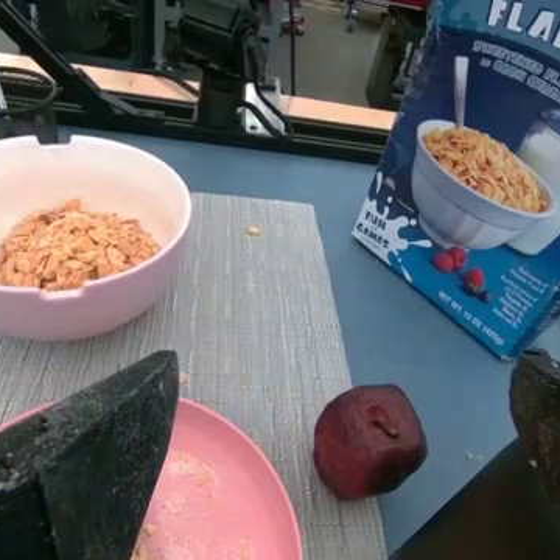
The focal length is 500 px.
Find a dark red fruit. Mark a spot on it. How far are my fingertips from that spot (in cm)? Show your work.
Where the fingertips would meet: at (339, 369), depth ≈ 10.9 cm
Dark red fruit: at (367, 441), depth ≈ 27.3 cm
Forward = object depth - fingertip depth = 27.3 - 10.9 = 16.4 cm
Right of the fingertips ≈ 3.1 cm
Down from the fingertips ≈ 6.7 cm
Straight-line distance = sqrt(forward^2 + right^2 + down^2) = sqrt(16.4^2 + 3.1^2 + 6.7^2) = 18.0 cm
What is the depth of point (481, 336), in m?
0.433
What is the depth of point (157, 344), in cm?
37.9
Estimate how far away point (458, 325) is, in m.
0.453
